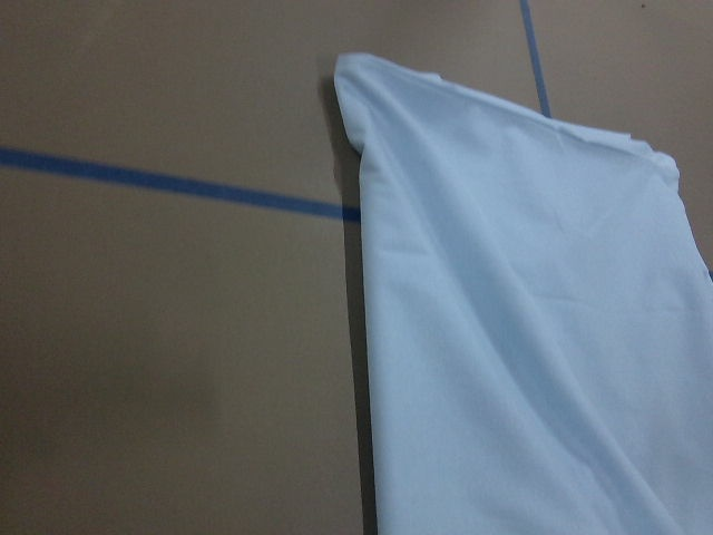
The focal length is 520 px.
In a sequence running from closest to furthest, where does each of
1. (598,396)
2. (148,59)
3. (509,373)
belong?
(148,59) → (509,373) → (598,396)

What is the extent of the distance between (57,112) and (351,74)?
0.168 meters

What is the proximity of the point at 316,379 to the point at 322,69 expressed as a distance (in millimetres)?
201

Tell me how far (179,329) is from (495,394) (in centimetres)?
18.0

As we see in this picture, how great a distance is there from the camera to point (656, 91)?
515 mm

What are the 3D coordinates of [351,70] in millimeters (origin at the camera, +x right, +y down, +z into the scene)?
(-4, -126, 328)

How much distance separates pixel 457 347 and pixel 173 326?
0.512ft

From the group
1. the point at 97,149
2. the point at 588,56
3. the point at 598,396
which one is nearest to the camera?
the point at 97,149

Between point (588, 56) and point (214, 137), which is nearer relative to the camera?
point (214, 137)

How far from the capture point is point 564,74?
45.6 cm

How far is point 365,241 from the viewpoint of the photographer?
0.299 metres

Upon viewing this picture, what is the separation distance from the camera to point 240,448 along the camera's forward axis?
0.789 ft

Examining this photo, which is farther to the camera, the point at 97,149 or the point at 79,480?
the point at 97,149

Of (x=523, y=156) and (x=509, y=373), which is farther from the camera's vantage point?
(x=523, y=156)

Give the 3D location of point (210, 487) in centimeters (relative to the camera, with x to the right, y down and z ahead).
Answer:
(-6.5, 9.6, 23.0)

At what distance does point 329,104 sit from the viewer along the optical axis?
12.98 inches

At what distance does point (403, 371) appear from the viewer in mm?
280

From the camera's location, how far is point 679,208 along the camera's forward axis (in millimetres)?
459

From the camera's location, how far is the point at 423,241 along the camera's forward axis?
0.311 meters

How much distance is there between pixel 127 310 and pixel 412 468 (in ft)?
0.526

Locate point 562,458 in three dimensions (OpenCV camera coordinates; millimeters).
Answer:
(123, 113, 311)

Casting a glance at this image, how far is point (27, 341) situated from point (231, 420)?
9.4 cm

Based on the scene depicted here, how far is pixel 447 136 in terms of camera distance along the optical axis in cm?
36.2
